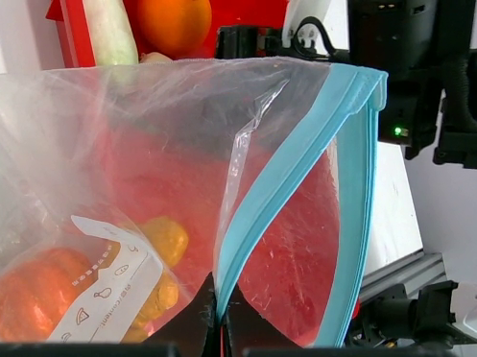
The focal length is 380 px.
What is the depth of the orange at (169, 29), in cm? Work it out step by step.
Real span ≈ 7.0 cm
Edges: (141, 29), (209, 29)
Span in the image = 209 − 141 = 68 px
Depth = focal length × real span ÷ span in the image = 380 × 7.0 ÷ 68 = 39.1 cm
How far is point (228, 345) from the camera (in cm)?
8.2
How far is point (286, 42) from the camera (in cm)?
28.4
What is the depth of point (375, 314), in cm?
59.4
